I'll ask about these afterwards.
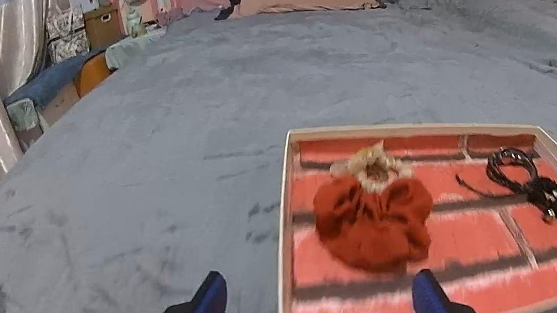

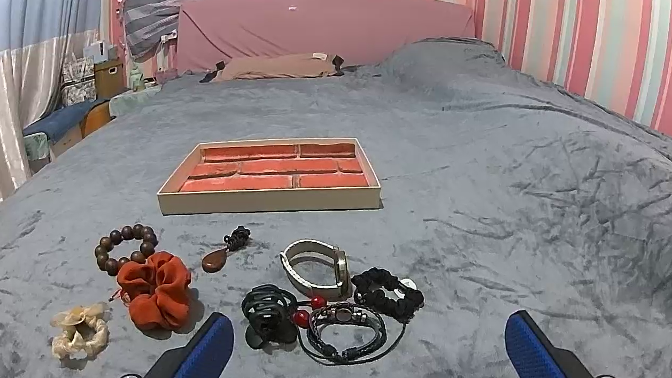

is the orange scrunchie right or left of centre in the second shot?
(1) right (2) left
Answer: (2)
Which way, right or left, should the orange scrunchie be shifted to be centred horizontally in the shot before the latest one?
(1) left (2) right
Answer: (1)
